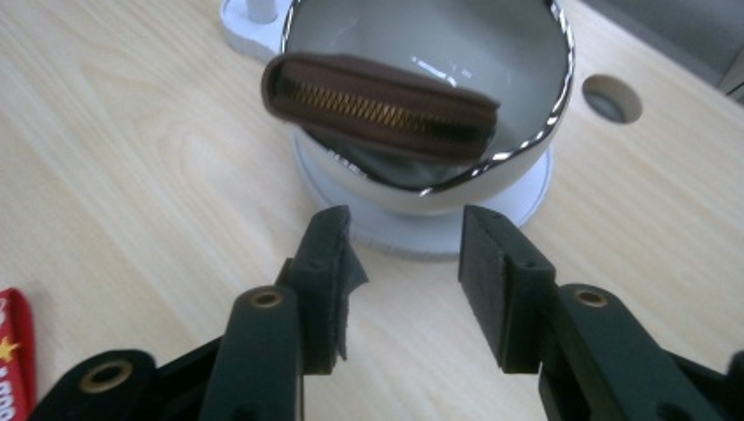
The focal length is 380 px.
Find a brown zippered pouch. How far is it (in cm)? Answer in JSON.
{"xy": [355, 100], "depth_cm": 13.2}
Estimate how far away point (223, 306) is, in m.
0.199
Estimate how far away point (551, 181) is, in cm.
25.9
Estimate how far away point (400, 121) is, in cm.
12.9
